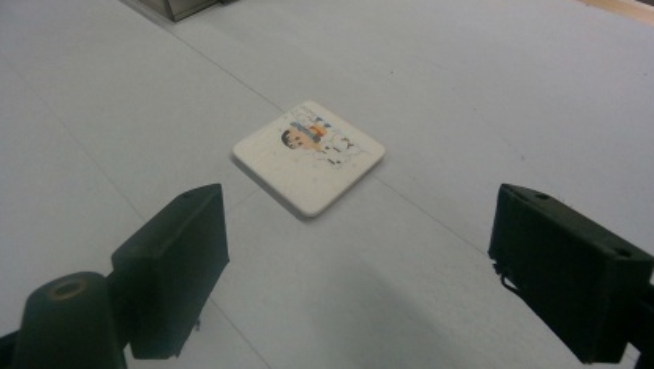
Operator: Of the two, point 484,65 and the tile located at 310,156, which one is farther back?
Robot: Point 484,65
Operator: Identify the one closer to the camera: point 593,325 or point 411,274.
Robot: Point 593,325
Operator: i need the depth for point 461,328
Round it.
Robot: 0.13 m
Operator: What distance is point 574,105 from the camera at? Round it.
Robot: 0.22 m
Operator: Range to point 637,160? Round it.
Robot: 0.19 m
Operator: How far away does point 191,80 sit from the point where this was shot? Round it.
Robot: 0.21 m
